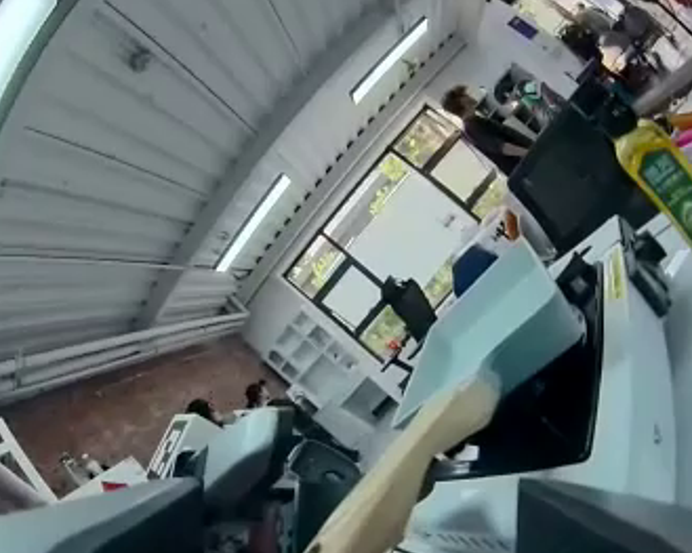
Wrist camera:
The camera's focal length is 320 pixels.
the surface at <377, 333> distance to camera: 4.21 meters
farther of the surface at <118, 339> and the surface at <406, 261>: the surface at <406, 261>
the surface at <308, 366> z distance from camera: 4.32 meters
